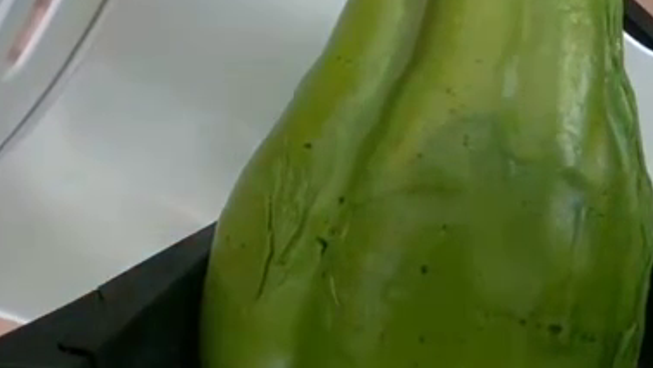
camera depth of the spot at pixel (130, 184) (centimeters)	19.9
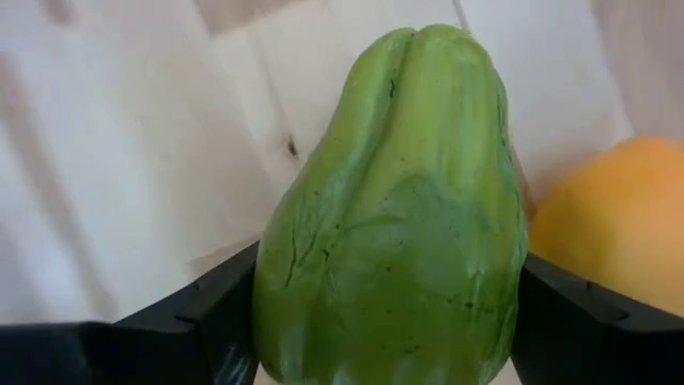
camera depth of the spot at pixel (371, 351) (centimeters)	6.7
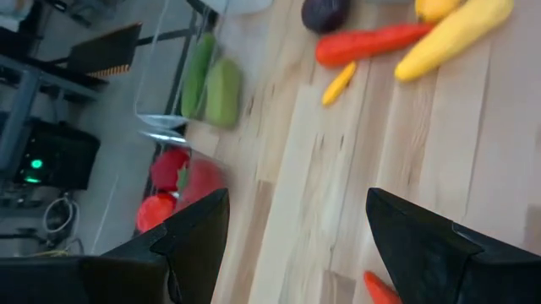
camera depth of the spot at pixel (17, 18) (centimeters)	321.4
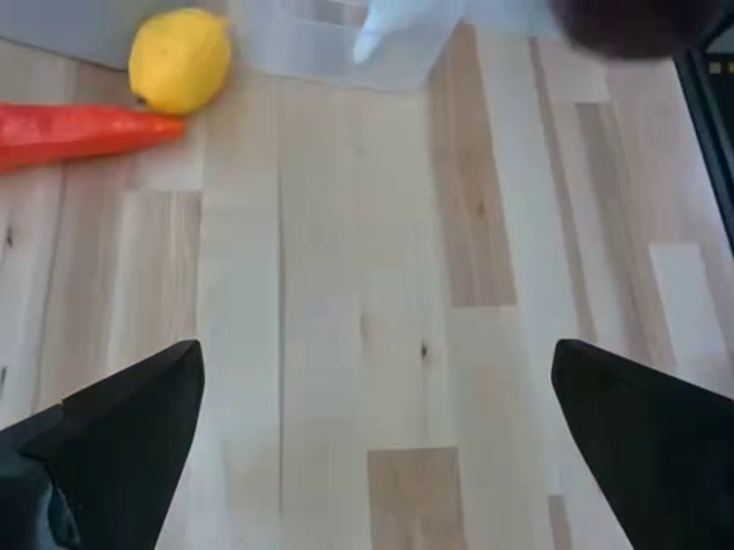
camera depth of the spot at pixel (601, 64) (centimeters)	35.1
